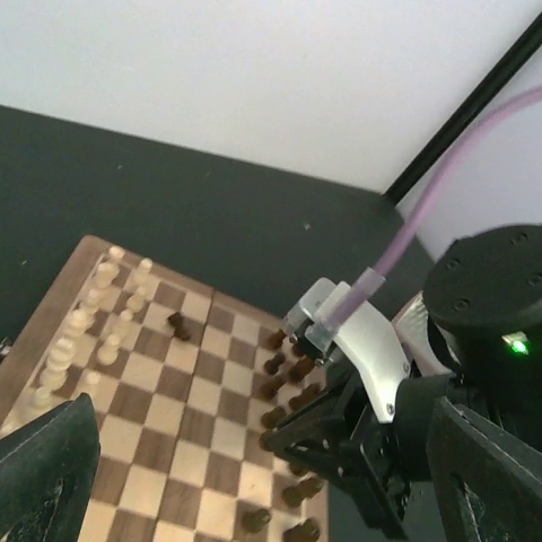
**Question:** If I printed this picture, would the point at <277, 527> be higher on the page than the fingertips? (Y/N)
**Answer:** N.

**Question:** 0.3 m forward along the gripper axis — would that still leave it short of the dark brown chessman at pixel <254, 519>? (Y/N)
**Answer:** N

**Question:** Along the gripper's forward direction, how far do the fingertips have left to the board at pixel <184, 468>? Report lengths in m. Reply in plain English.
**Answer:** Approximately 0.168 m.

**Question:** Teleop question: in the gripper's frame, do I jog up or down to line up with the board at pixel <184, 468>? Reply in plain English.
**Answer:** In the gripper's own frame, the vertical direction toward the board at pixel <184, 468> is down.

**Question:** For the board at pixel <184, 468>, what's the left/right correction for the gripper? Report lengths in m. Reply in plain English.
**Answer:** About 0.063 m to the left, I think.

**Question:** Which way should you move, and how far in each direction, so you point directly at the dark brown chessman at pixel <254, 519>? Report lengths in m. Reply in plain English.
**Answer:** Shift 0.009 m to the left and 0.234 m down.

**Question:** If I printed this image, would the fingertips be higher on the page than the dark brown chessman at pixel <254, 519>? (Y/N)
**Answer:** Y.

